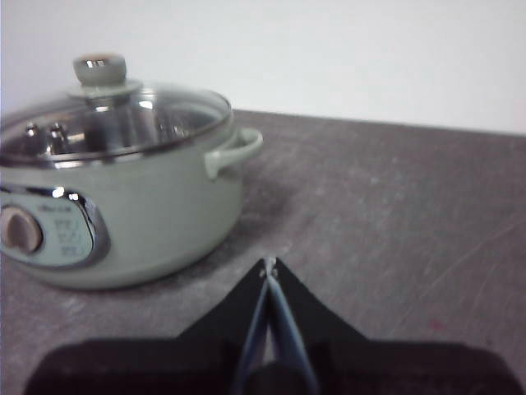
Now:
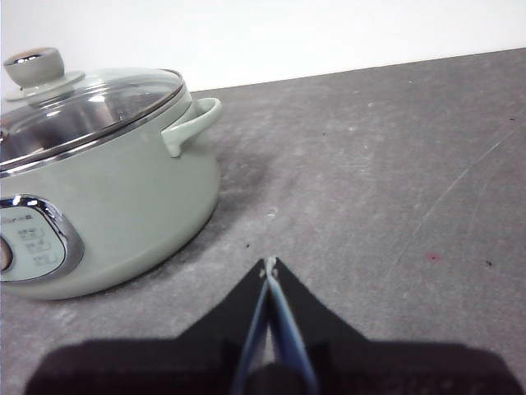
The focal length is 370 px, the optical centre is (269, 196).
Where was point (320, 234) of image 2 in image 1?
[329, 278]
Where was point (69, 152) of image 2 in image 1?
[117, 158]
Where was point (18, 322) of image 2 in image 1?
[26, 303]
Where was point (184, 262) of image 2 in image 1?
[195, 278]
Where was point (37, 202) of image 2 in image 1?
[78, 197]
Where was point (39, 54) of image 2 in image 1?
[108, 60]
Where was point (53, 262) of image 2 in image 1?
[78, 254]
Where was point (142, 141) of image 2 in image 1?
[186, 159]
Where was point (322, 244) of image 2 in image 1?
[330, 289]
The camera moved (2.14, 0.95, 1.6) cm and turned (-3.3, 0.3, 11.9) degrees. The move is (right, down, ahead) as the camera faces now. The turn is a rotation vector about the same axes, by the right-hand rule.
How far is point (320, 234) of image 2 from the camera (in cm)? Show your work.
Same point in image 1: (329, 278)
Lens distortion: small
With the camera's turn undone = (329, 278) rotated by (3.3, -0.3, -11.9) degrees = (340, 242)
Shift in x = 340 - 320 = 20 px
Pixels from centre = 340 - 269 = 71 px
Depth = (focal length * move right - pixels from centre * move ahead) / shift = (370 * 2.14 - 71 * 1.6) / 20 = (791.8 - 113.6) / 20 = 678.2 / 20 = 33.9 cm
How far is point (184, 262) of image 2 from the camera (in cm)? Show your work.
Same point in image 1: (195, 278)
Lens distortion: small
With the camera's turn undone = (195, 278) rotated by (3.3, -0.3, -11.9) degrees = (210, 270)
Shift in x = 210 - 184 = 26 px
Pixels from centre = 210 - 269 = -59 px
Depth = (focal length * move right - pixels from centre * move ahead) / shift = (370 * 2.14 - (-59) * 1.6) / 26 = (791.8 - (-94.4)) / 26 = 886.2 / 26 = 34.1 cm
